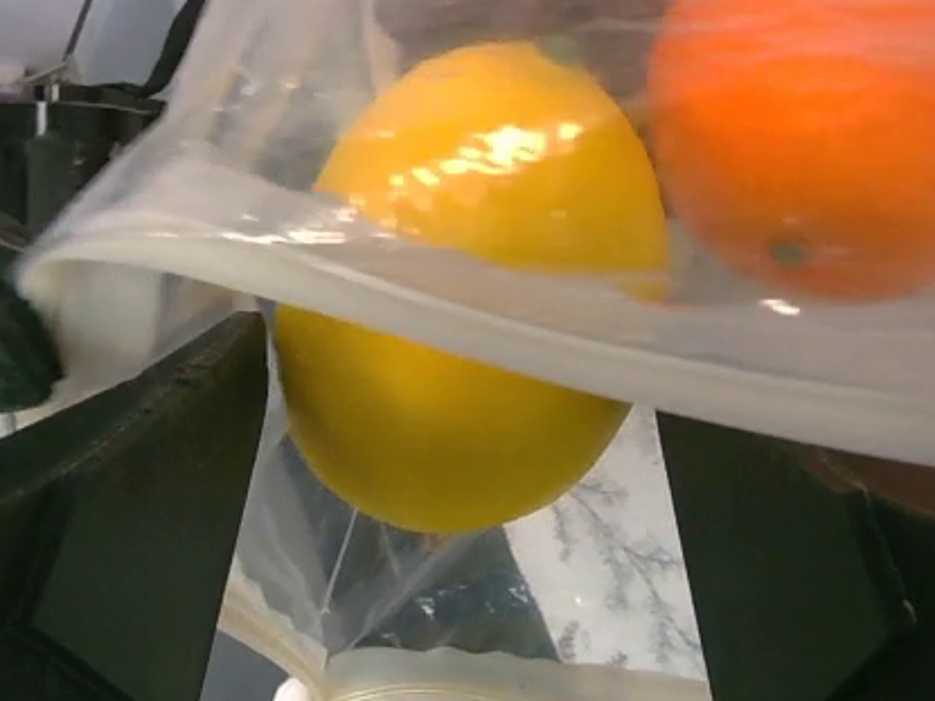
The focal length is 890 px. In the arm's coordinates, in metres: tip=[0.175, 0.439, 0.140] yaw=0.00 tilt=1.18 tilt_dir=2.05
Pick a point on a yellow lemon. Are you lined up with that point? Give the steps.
Yellow lemon: at (499, 154)
Spot straight below the gripper: (458, 333)
Gap right in the picture ≈ 0.027 m
Gap up in the picture ≈ 0.025 m
Picture right, in the arm's axes = (cos(yaw), sin(yaw)) = (cos(0.00), sin(0.00)) = (1.000, 0.000)
Picture up, in the arm's axes = (-sin(yaw), cos(yaw)) = (0.000, 1.000)
Move = gap right × picture right + gap up × picture up = 0.027 × (1.000, 0.000) + 0.025 × (0.000, 1.000) = (0.027, 0.025) m
Target = tip + move = (0.175, 0.439) + (0.027, 0.025) = (0.202, 0.464) m
Distance to move = √(0.027² + 0.025²) = 0.037 m
Lined up (within 0.02 m)? 0.037 ≥ 0.02, so no
